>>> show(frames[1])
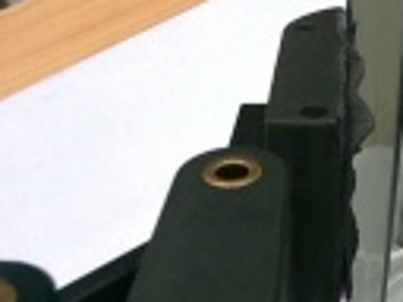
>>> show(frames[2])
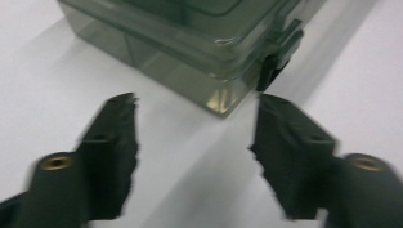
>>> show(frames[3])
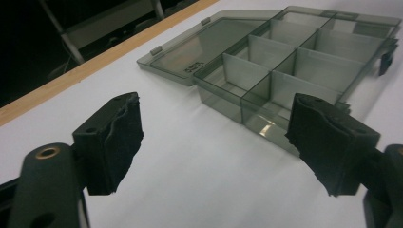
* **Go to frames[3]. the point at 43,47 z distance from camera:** 59.7 inches
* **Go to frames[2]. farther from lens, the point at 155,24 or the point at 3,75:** The point at 3,75
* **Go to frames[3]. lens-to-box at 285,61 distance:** 8.3 inches
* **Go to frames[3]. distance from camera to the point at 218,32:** 14.3 inches
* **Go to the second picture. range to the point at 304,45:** 6.9 inches
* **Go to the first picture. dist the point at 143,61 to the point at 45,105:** 1.7 inches
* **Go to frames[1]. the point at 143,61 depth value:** 11.7 inches
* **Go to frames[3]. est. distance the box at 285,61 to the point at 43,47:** 73.5 inches
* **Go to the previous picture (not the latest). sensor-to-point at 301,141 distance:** 3.0 inches
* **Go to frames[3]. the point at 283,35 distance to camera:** 10.7 inches
